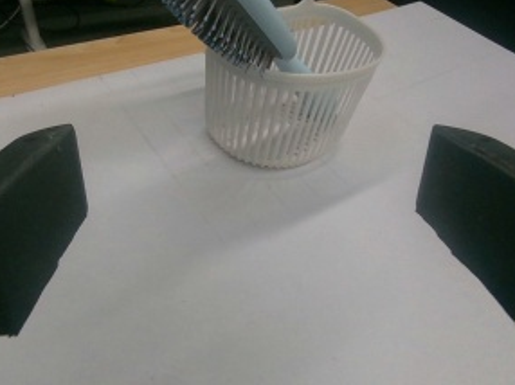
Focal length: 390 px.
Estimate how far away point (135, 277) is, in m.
0.238
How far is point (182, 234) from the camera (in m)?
0.264
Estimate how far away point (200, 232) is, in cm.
26.8
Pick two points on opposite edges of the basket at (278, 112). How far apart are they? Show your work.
Physical size ≈ 15.9 cm
Edge pixels: (224, 150), (346, 11)
Size in the image = √((346 − 224)² + (150 − 11)²) = 185 px
